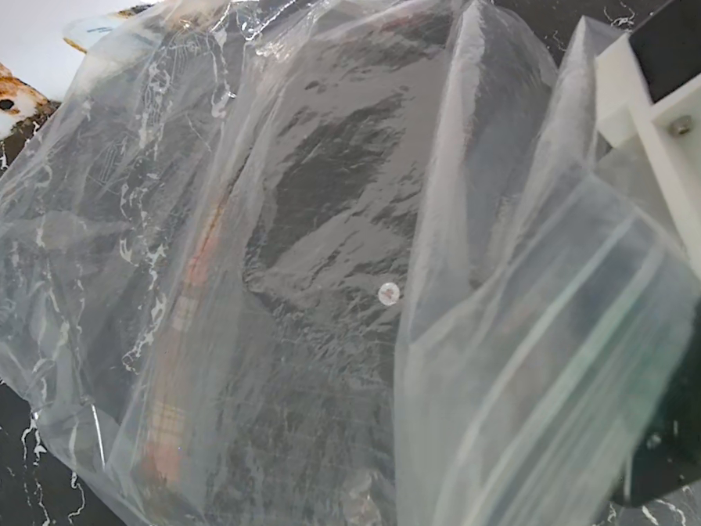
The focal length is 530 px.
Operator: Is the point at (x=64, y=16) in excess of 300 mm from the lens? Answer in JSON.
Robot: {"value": true}
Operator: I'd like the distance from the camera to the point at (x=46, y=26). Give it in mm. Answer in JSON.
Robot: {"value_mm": 573}
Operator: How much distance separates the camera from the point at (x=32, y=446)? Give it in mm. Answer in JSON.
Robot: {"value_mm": 494}
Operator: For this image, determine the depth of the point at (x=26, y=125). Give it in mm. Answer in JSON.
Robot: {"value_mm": 635}
